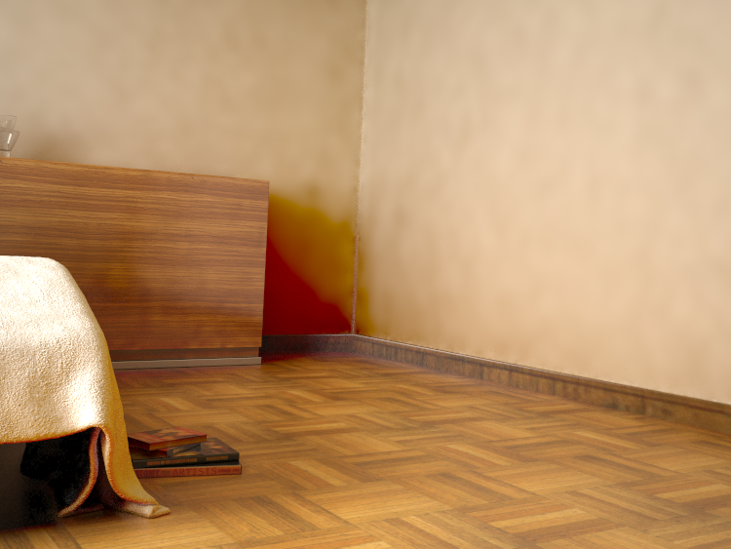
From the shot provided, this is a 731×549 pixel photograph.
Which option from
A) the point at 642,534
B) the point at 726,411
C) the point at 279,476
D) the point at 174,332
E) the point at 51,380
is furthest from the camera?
the point at 174,332

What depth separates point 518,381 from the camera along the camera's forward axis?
3.84 meters

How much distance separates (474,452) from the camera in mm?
2509

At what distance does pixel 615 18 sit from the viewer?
3382mm

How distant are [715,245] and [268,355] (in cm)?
244

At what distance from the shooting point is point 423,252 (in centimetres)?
446

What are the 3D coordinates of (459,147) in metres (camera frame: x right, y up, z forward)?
(0.47, 0.63, 4.22)

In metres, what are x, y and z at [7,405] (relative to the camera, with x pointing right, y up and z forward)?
(-0.66, -0.24, 1.62)

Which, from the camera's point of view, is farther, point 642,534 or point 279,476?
point 279,476

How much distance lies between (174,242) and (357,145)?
4.72ft

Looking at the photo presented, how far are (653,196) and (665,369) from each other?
639 millimetres

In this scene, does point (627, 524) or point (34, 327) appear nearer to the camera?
point (34, 327)

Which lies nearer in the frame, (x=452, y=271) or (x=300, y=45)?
(x=452, y=271)

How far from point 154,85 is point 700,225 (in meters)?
2.72

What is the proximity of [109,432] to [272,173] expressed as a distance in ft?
10.4

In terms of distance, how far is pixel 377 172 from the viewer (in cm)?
485

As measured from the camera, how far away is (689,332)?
3090mm

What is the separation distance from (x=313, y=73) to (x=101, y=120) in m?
1.23

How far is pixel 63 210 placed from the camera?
146 inches

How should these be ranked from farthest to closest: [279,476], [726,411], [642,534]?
[726,411] → [279,476] → [642,534]

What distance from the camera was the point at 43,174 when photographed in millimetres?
3655

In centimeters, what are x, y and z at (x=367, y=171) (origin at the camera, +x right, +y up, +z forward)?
(1, 60, 494)

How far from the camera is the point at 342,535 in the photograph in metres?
1.74
